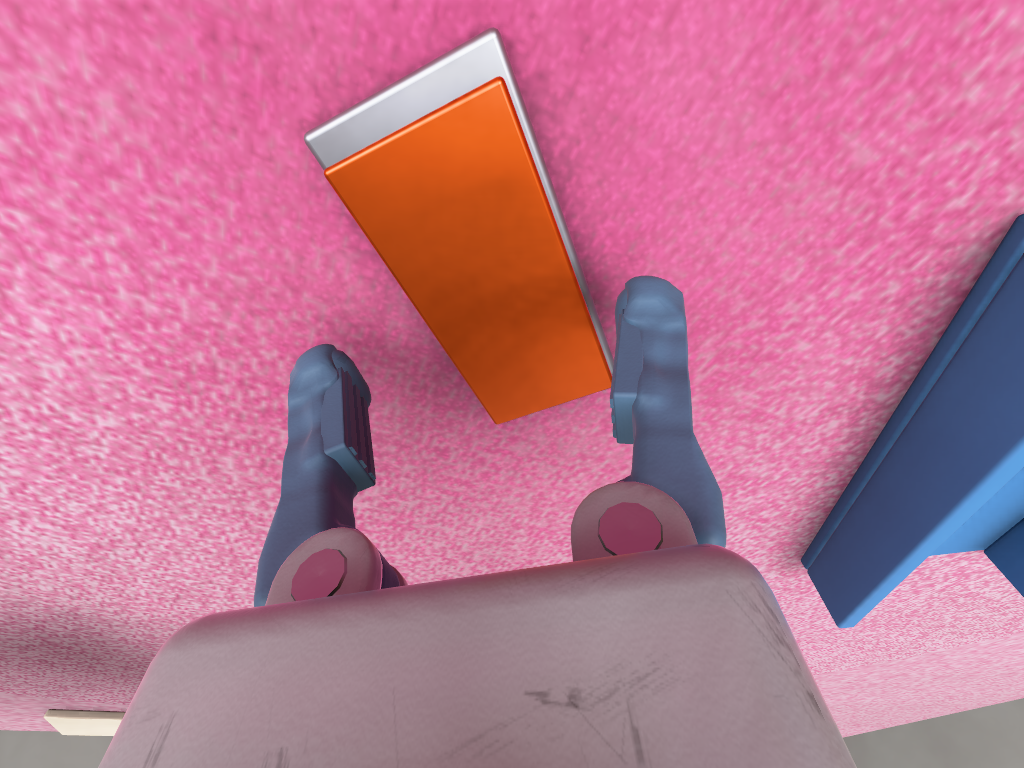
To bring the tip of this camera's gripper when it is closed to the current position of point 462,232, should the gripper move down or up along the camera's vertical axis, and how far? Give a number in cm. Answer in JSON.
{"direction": "up", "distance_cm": 3.0}

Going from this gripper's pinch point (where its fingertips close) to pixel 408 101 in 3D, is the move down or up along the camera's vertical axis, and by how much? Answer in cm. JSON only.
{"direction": "up", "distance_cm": 5.6}

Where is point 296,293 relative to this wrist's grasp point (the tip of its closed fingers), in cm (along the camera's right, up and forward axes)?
(-6.3, 1.8, 1.9)

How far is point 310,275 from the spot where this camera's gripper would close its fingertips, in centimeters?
6.3

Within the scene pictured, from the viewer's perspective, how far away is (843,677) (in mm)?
522

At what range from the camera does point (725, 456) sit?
212 mm

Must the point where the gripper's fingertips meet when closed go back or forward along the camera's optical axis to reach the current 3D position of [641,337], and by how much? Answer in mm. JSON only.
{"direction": "back", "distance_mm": 26}

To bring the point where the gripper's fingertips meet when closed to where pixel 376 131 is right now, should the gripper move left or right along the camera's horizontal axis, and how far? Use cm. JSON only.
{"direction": "left", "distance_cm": 2.6}

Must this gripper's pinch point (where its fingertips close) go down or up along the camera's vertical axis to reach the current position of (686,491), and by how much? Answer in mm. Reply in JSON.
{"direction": "down", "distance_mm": 29}

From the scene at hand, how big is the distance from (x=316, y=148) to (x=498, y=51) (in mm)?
51

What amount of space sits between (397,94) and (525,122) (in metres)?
0.03

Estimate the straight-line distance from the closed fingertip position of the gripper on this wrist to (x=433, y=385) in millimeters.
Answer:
56

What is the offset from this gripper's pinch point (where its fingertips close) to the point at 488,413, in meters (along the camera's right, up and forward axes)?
(-0.001, -0.024, 0.046)

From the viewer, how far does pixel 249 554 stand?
25.6cm

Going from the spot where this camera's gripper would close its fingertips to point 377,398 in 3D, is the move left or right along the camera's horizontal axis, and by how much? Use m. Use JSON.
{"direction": "left", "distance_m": 0.047}

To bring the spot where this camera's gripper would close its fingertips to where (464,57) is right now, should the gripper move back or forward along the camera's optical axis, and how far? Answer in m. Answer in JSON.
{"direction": "back", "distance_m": 0.024}

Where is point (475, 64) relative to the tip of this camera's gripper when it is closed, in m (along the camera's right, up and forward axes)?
(-0.001, 0.062, -0.023)

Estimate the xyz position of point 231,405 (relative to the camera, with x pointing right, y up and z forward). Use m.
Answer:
(-0.114, -0.009, 0.174)

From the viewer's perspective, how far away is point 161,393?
168 mm
